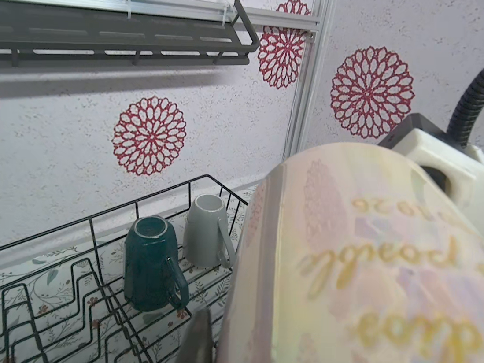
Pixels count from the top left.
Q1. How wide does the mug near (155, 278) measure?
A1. 7.2 cm

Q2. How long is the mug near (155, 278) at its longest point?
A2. 13.1 cm

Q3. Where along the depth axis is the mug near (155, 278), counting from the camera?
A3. 41.1 cm

